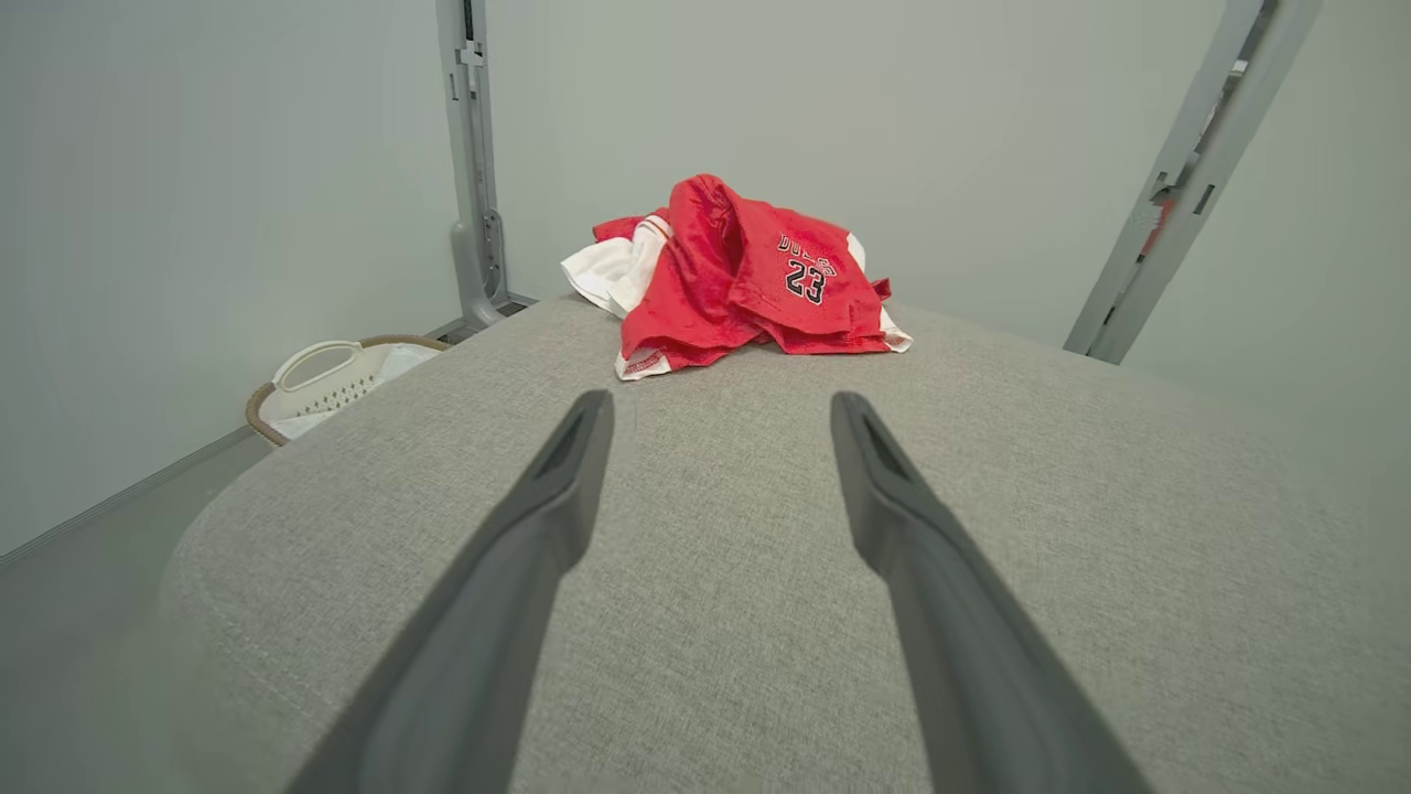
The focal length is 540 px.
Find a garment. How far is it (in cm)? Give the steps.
Position in the image: (756, 277)
Edge pixels: (725, 184), (742, 344)
Apparent size = sqrt((742 - 725)^2 + (344 - 184)^2) = 161 px
True size ≈ 11.9 cm
Distance = focal length * true size / apparent size = 540 * 11.9 / 161 = 39.9 cm
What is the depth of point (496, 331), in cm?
39.8
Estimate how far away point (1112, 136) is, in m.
0.608
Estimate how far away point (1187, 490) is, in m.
0.300
